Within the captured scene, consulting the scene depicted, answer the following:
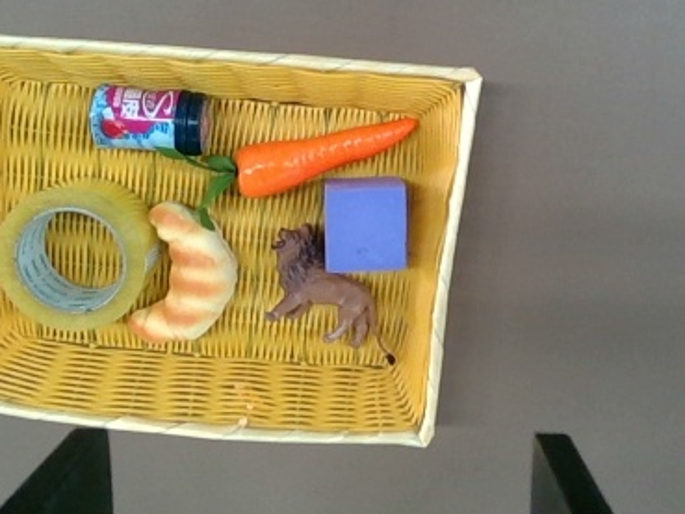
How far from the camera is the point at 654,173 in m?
0.573

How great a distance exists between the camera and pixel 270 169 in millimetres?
538

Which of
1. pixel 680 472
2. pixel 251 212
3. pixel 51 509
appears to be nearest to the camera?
pixel 51 509

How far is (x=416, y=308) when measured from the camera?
1.879 feet

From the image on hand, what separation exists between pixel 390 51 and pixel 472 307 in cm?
22.3

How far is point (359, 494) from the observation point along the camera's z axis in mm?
660

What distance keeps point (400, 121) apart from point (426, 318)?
15.2cm

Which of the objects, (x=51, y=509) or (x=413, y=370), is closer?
(x=51, y=509)

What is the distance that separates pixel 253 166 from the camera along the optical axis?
21.16 inches

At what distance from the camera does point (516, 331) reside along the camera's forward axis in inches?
24.15

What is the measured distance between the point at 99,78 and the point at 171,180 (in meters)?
0.096

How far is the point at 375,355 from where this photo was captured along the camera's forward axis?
608mm

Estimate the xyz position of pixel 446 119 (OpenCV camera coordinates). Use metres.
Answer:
(0.077, -0.103, 0.526)

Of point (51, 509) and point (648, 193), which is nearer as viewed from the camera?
point (51, 509)

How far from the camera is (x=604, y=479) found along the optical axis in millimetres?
652

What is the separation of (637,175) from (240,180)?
1.049 ft

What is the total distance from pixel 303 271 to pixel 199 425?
0.143 m

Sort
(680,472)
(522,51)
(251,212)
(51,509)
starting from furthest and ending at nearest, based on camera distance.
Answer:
(680,472)
(251,212)
(522,51)
(51,509)

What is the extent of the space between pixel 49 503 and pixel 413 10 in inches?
19.09

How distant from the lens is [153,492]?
2.172ft

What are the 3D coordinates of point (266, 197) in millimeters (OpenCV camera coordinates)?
(-61, -49, 580)

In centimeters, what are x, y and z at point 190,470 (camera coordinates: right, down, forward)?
(-13.3, 18.5, 65.5)

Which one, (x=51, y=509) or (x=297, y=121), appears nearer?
(x=51, y=509)
